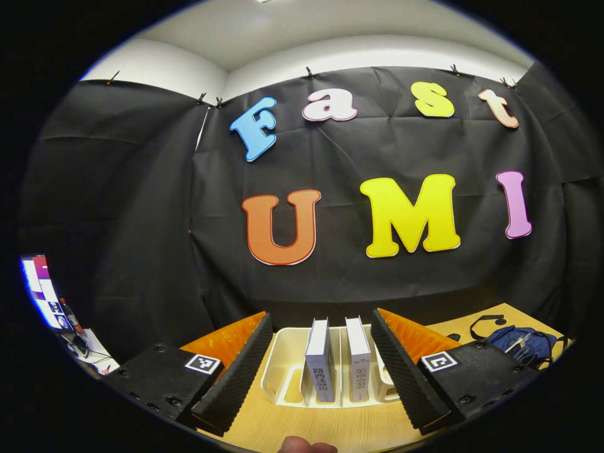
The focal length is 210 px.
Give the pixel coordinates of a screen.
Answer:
[46,292]

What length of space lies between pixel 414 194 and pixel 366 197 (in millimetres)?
155

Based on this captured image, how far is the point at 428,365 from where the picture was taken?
0.180ft

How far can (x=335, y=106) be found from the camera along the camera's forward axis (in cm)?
61.9

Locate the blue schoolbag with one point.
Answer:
[521,343]

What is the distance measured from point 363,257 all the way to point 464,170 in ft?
1.637

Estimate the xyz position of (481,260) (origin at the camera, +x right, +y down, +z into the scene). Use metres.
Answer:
(0.619, 0.134, 0.473)

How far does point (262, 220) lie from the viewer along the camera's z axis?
2.213ft

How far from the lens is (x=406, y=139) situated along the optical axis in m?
0.543

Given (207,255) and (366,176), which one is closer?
(366,176)

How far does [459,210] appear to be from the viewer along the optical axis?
0.498m

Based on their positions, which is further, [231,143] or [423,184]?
[231,143]

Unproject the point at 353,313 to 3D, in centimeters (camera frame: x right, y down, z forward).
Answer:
(16.9, 33.5, 60.1)

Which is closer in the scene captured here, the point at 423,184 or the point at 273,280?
the point at 423,184

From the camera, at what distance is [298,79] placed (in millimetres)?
665

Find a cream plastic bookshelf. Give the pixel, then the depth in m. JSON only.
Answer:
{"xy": [282, 372], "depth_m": 0.389}

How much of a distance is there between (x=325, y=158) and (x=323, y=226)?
257 millimetres

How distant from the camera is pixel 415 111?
52.7 cm

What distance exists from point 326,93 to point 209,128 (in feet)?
1.810

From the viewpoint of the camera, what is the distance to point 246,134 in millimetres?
714
